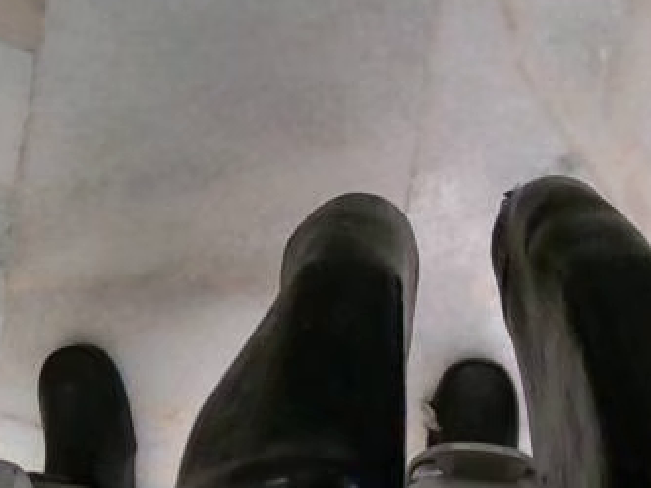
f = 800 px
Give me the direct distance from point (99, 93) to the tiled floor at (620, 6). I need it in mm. 440 millimetres
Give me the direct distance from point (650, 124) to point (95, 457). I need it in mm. 524 millimetres
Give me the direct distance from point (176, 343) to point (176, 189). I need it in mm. 129 millimetres
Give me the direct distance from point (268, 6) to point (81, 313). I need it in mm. 302 millimetres
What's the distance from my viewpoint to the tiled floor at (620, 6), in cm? 63.6 centimetres
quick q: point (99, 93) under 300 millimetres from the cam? no
